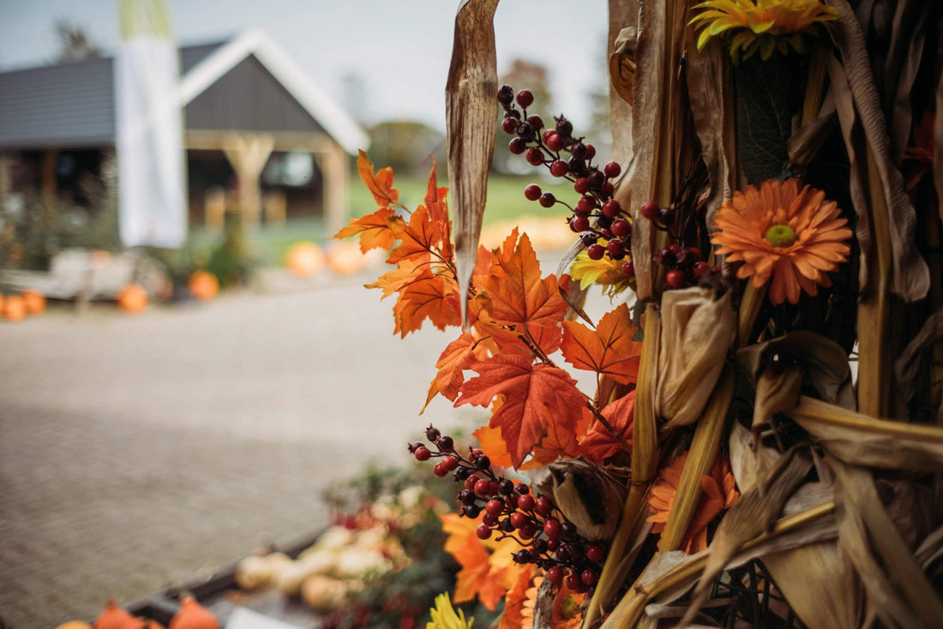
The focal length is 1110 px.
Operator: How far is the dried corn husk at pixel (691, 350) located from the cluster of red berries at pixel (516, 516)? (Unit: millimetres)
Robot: 216 millimetres
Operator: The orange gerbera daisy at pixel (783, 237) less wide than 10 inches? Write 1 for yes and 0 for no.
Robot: 1
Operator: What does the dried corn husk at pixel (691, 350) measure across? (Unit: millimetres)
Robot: 48 millimetres
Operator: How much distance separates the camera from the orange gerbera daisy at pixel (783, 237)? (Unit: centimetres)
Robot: 81.6 centimetres
